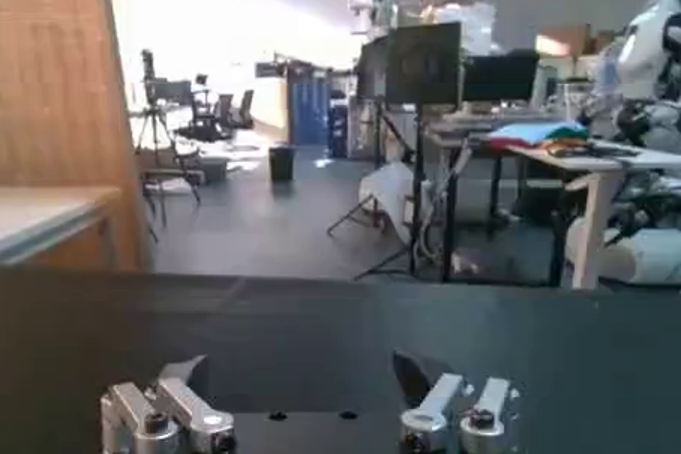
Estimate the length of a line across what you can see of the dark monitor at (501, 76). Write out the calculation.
Real size: about 36.2 cm
Edge pixels: (501, 56), (501, 101)
Size in the image = 101 - 56 = 45 px
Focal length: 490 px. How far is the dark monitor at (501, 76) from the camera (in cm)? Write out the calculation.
Depth = focal length * real size / size in the image = 490 * 36.2 / 45 = 394.2 cm
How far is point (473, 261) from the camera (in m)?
3.019
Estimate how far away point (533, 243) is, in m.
3.286
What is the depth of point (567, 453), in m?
0.336
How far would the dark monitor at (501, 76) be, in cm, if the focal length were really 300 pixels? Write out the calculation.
Depth = focal length * real size / size in the image = 300 * 36.2 / 45 = 241.3 cm
